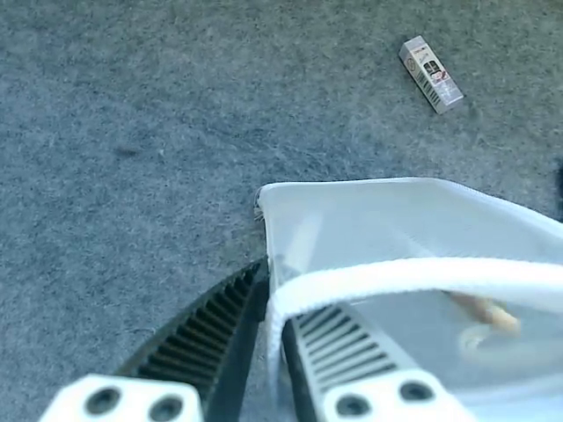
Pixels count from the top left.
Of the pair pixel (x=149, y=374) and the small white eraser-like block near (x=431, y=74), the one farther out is the small white eraser-like block near (x=431, y=74).
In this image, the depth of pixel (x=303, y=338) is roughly 10 centimeters.
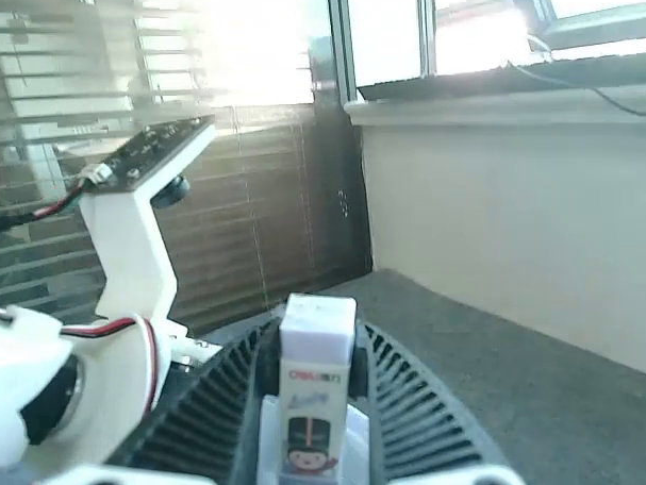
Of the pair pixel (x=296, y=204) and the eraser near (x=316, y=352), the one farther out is pixel (x=296, y=204).
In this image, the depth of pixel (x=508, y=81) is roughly 54 centimeters.
